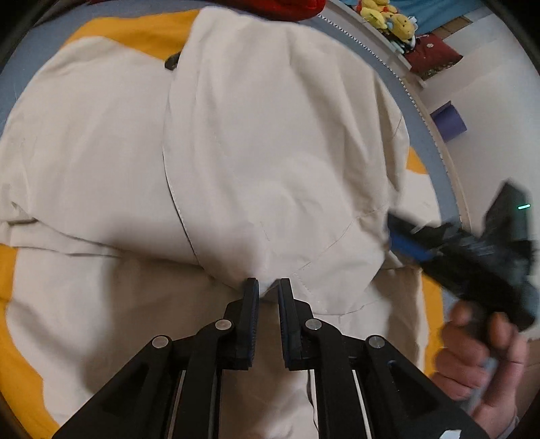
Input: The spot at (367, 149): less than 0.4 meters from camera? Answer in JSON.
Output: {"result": true}
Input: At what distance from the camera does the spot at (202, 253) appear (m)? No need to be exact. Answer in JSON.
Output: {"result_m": 0.11}
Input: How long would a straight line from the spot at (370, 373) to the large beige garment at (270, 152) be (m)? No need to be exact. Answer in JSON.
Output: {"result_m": 0.14}
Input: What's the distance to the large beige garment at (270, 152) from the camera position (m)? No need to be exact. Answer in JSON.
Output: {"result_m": 0.14}
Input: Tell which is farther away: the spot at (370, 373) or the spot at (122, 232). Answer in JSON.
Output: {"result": "spot at (122, 232)"}
